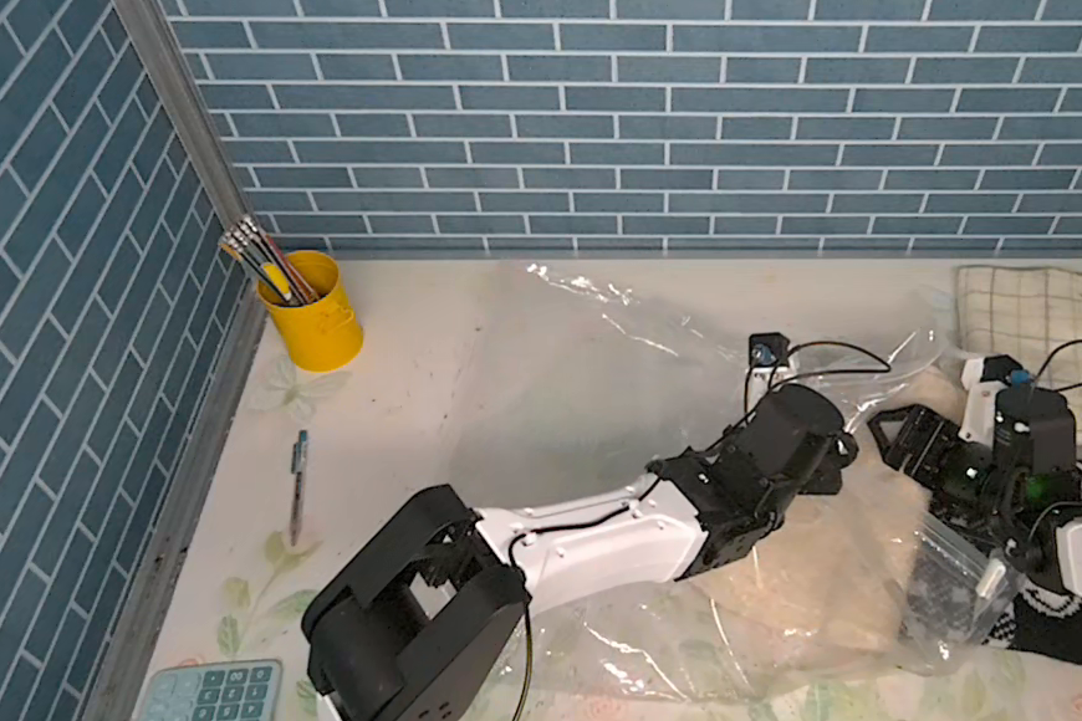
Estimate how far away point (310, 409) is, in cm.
107.7
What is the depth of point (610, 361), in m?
1.100
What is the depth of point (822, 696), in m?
0.865
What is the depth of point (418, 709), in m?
0.477
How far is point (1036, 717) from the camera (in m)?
0.855
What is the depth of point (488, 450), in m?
1.041
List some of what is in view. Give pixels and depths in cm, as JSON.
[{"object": "yellow pen cup", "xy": [322, 332], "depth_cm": 105.3}]
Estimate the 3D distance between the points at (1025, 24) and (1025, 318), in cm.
34.2
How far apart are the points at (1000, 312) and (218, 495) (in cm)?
93.8
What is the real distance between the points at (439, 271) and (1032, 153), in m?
0.778
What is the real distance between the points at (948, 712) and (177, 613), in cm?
76.4
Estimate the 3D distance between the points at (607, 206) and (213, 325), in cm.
52.5
